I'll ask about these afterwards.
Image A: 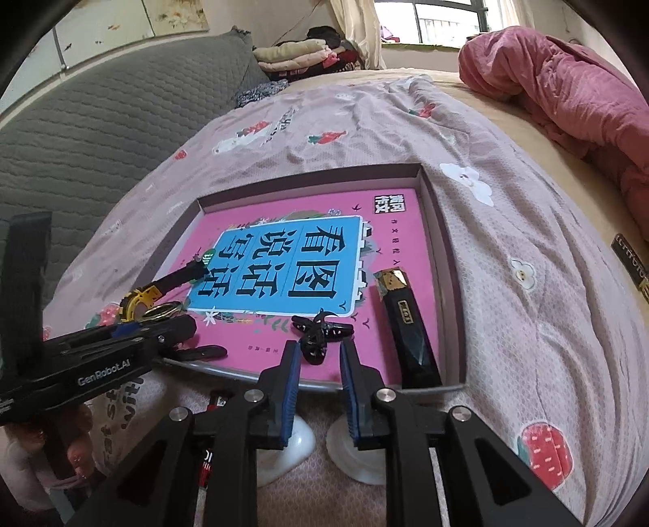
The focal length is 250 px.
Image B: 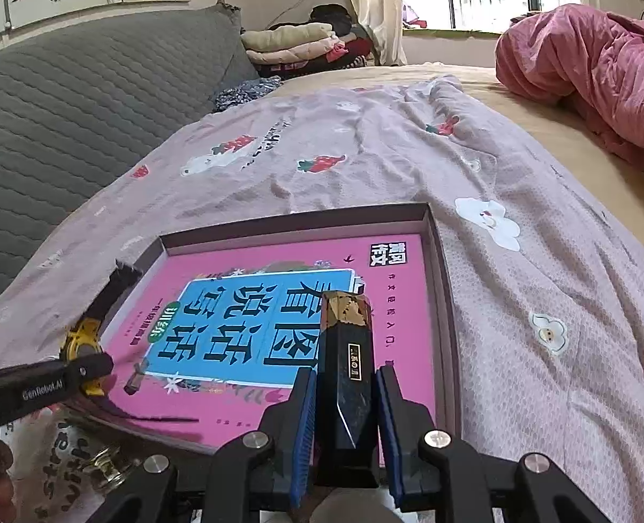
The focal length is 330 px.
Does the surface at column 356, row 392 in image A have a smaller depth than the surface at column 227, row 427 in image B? yes
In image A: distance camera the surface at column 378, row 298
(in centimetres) 17.6
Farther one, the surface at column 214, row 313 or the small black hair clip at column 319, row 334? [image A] surface at column 214, row 313
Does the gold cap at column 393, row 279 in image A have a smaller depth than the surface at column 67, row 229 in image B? yes
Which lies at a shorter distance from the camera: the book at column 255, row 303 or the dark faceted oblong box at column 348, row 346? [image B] dark faceted oblong box
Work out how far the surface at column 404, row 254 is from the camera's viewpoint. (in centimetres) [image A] 19.6
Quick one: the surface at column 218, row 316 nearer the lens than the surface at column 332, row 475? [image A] no
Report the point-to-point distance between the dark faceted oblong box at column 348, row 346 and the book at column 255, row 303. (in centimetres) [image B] 16.1
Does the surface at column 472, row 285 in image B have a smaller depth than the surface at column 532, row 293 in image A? no
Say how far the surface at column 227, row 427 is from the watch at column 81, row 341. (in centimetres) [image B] 14.1
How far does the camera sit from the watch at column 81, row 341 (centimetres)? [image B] 20.3
